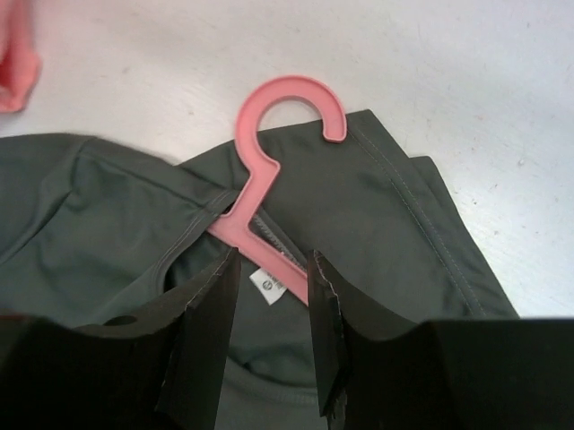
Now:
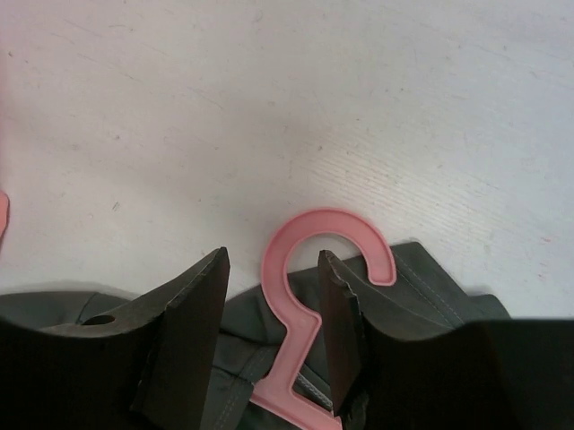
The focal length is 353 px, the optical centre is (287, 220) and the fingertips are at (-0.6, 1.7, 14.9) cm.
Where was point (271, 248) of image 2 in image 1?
[246, 108]
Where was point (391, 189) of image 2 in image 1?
[352, 66]
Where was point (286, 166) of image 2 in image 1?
[268, 44]
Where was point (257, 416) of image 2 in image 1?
[215, 246]
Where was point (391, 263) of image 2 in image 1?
[343, 123]
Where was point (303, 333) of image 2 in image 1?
[263, 179]
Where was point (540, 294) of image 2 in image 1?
[471, 166]
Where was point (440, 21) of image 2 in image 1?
out of view
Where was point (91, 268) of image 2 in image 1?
[96, 120]
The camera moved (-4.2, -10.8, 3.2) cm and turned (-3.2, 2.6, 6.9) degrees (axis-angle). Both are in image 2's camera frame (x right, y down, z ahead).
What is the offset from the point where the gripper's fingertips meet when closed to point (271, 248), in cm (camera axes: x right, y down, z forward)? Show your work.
Same point in image 1: (246, 108)
Lens distortion: small
With the camera's turn undone = (246, 108) rotated by (3.2, -2.6, -6.9) degrees = (214, 92)
Shift in y = 92 - 248 = -156 px
Pixels from centre = 92 - 220 = -128 px
Depth = (focal length * move down - pixels from centre * move ahead) / shift = (353 * (-10.8) - (-128) * 3.2) / (-156) = (-3812.4 - (-409.6)) / (-156) = -3402.8 / (-156) = 21.8 cm
Right of the camera = (x - centre x) * depth / focal length = (271 - 287) * 21.8 / 353 = -1.0 cm
Down from the camera = (y - centre y) * depth / focal length = (248 - 220) * 21.8 / 353 = 1.7 cm
Offset = (right, down, depth) - fingertips = (-1.0, 1.7, 21.8) - (-0.6, 1.7, 14.9) = (-0.4, 0.0, 6.9) cm
Between the fingers? no
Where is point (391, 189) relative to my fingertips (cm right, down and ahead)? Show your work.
Same point in image 1: (352, 66)
Lens distortion: small
With the camera's turn undone = (352, 66) rotated by (3.2, -2.6, -6.9) degrees = (317, 37)
Shift in y = 37 - 189 = -152 px
Pixels from centre = 37 - 220 = -183 px
Depth = (focal length * move down - pixels from centre * move ahead) / shift = (353 * (-10.8) - (-183) * 3.2) / (-152) = (-3812.4 - (-585.6)) / (-152) = -3226.8 / (-152) = 21.2 cm
Right of the camera = (x - centre x) * depth / focal length = (391 - 287) * 21.2 / 353 = 6.2 cm
Down from the camera = (y - centre y) * depth / focal length = (189 - 220) * 21.2 / 353 = -1.9 cm
Offset = (right, down, depth) - fingertips = (6.2, -1.9, 21.2) - (-0.6, 1.7, 14.9) = (6.8, -3.6, 6.3) cm
Between the fingers? no
